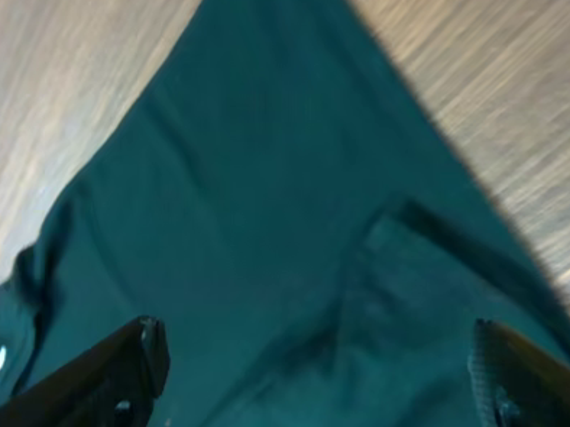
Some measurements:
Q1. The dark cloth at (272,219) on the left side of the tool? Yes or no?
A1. yes

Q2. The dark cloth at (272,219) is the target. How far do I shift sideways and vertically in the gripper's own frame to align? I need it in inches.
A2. 1.1 to the left and 2.9 down

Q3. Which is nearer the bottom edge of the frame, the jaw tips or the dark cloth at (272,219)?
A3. the jaw tips

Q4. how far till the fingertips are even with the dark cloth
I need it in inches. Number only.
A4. 6.7

